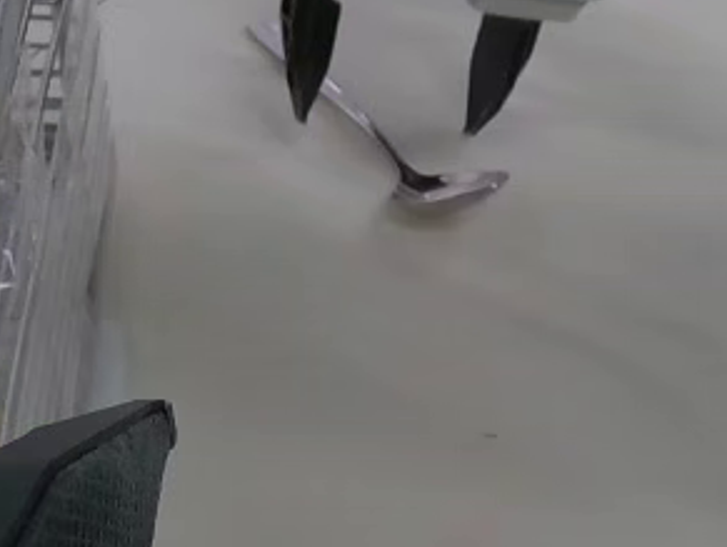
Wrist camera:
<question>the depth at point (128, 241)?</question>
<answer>13.5 in</answer>
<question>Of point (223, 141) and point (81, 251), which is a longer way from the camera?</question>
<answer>Point (223, 141)</answer>
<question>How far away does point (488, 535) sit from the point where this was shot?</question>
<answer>10.5 in</answer>
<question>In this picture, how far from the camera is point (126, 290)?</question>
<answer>12.8 in</answer>
